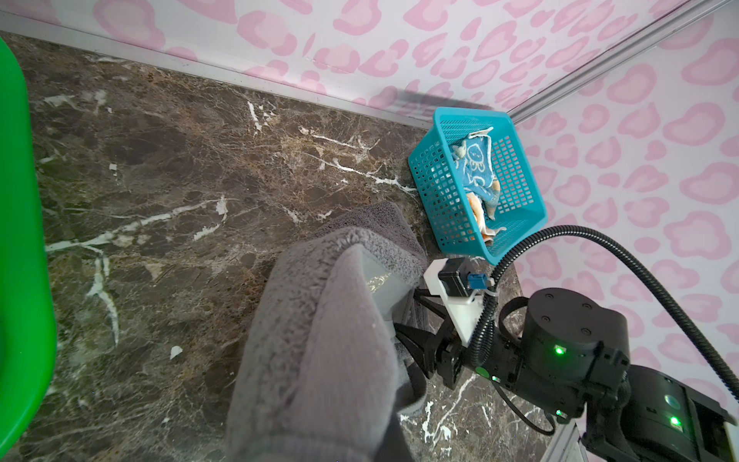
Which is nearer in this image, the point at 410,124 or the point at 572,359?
the point at 572,359

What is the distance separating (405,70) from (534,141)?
0.455 meters

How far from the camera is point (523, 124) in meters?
0.707

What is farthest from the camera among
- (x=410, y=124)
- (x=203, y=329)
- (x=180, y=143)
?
(x=410, y=124)

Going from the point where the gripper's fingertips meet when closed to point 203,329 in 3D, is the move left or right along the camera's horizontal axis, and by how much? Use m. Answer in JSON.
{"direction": "left", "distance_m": 0.153}

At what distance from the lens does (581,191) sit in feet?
2.064

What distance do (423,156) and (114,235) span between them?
0.435 meters

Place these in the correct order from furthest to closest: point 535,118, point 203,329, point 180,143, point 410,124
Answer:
point 535,118
point 410,124
point 180,143
point 203,329

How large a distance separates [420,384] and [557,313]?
0.654 feet

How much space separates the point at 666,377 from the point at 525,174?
48.3 cm

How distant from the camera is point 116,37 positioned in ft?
0.941

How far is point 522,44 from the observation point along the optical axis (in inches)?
18.42

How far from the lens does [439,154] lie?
0.436 metres

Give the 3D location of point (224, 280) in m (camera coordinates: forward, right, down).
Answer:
(0.279, -0.145, 0.050)

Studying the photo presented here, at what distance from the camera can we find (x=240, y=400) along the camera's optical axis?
83 millimetres

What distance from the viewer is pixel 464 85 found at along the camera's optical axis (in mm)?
538

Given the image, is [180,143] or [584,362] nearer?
[584,362]

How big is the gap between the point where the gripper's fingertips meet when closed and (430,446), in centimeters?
39.6

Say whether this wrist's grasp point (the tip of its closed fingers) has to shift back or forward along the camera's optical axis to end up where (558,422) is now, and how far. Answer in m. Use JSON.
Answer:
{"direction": "back", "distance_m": 0.029}

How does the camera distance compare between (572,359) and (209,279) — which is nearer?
(572,359)

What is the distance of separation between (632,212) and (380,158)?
0.573 metres

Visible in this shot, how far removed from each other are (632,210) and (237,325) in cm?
79.4

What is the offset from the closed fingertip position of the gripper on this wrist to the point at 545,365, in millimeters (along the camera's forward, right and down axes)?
(135, 166, 61)

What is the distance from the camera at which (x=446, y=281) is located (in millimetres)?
276

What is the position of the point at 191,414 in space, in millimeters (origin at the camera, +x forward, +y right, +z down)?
(73, -47, 48)

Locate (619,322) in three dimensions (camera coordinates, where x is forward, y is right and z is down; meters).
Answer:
(0.212, 0.214, 0.070)

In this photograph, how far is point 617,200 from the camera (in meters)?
0.581
